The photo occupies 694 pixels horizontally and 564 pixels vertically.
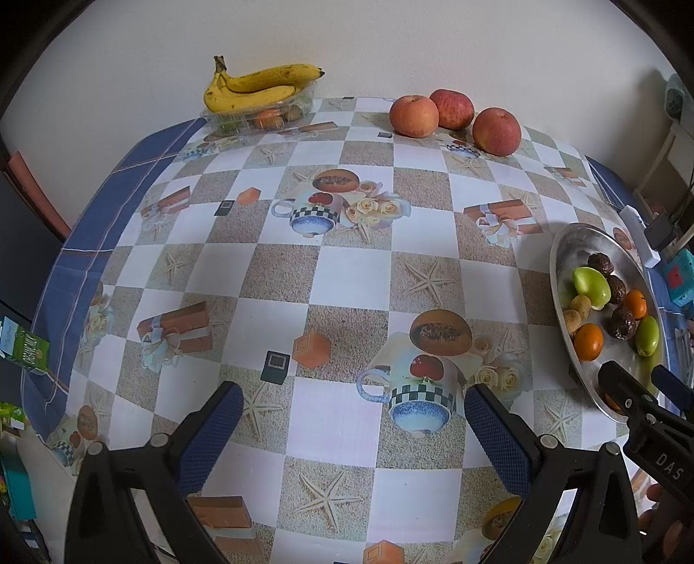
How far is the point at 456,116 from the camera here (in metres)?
0.315

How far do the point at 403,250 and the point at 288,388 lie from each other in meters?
0.158

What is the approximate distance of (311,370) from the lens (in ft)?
0.645

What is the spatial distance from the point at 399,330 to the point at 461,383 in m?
0.065

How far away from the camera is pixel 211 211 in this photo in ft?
0.899

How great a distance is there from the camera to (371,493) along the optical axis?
15.7 cm

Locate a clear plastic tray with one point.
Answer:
(243, 119)

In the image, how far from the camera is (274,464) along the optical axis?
0.548ft

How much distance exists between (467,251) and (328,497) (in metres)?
0.247

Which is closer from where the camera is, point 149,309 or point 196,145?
point 149,309

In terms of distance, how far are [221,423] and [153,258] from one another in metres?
0.270

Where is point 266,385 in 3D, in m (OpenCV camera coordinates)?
(-0.066, 0.062, 0.192)

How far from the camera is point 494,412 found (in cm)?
8.3

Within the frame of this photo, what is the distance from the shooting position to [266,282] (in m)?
0.231

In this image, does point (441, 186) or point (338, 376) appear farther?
point (441, 186)

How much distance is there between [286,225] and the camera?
25.9 cm

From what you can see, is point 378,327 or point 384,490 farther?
point 378,327

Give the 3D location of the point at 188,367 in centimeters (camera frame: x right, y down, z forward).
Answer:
(-14.3, 5.4, 19.8)
